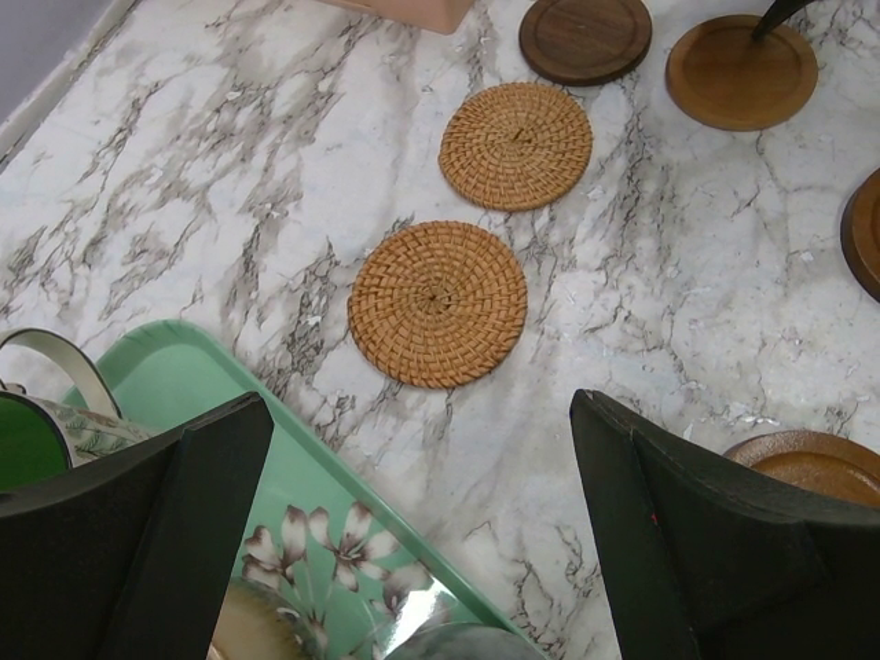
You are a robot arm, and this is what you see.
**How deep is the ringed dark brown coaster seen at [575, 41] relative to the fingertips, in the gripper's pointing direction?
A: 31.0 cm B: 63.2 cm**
A: 31.0 cm

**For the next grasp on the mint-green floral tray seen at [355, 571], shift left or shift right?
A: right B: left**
B: left

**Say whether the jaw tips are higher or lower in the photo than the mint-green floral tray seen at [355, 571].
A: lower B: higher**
B: higher

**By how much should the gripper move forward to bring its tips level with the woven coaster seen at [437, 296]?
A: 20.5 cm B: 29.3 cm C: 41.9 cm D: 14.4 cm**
D: 14.4 cm

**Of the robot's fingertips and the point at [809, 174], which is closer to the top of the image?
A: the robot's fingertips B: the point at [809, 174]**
B: the point at [809, 174]

